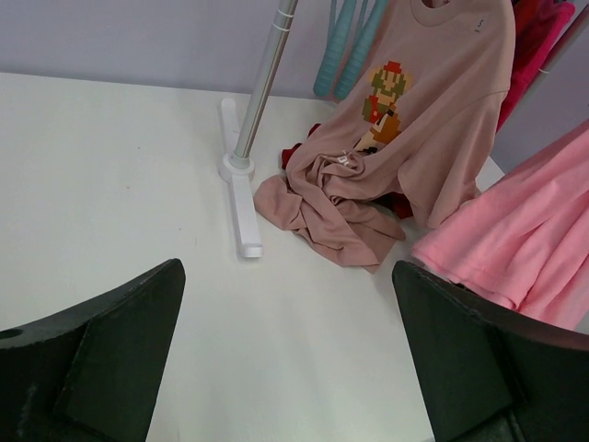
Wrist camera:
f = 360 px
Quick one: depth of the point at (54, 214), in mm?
472
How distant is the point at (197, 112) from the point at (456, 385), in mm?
692
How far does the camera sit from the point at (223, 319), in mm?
449
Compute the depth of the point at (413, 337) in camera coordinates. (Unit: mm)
130
